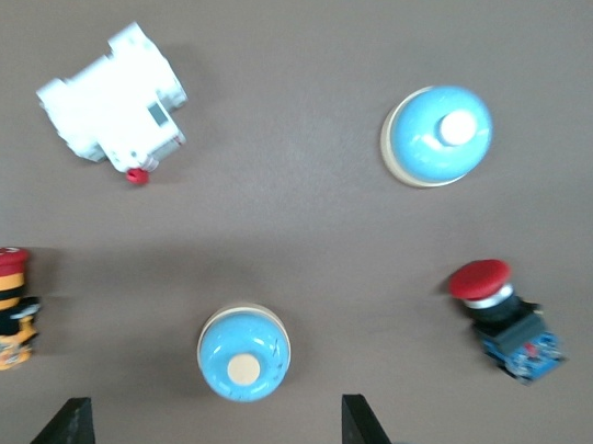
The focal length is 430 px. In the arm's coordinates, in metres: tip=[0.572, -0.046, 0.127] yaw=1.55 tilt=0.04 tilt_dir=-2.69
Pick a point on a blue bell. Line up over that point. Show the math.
Blue bell: at (244, 354)
Spot straight below the gripper: (229, 331)
Gap right in the picture ~ 0.009 m
Gap up in the picture ~ -0.014 m
Picture right, in the arm's axes = (cos(yaw), sin(yaw)) = (cos(1.55), sin(1.55)) = (0.021, 1.000)
Picture up, in the arm's axes = (-sin(yaw), cos(yaw)) = (-1.000, 0.021)
Move = gap right * picture right + gap up * picture up = 0.009 * (0.021, 1.000) + (-0.014) * (-1.000, 0.021) = (0.014, 0.009) m
Target = tip + move = (0.572, -0.046) + (0.014, 0.009) = (0.586, -0.037) m
Length of the move = sqrt(0.014**2 + 0.009**2) = 0.017 m
Lined up before the move (within 0.02 m)? 0.017 < 0.02, so yes
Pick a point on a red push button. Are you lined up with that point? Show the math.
Red push button: at (503, 310)
Spot straight below the gripper: (229, 331)
Gap right in the picture ~ 0.174 m
Gap up in the picture ~ 0.010 m
Picture right, in the arm's axes = (cos(yaw), sin(yaw)) = (cos(1.55), sin(1.55)) = (0.021, 1.000)
Picture up, in the arm's axes = (-sin(yaw), cos(yaw)) = (-1.000, 0.021)
Move = gap right * picture right + gap up * picture up = 0.174 * (0.021, 1.000) + 0.010 * (-1.000, 0.021) = (-0.006, 0.174) m
Target = tip + move = (0.572, -0.046) + (-0.006, 0.174) = (0.566, 0.128) m
Length of the move = sqrt((-0.006)**2 + 0.174**2) = 0.174 m
Lined up (within 0.02 m)? 0.174 >= 0.02, so no
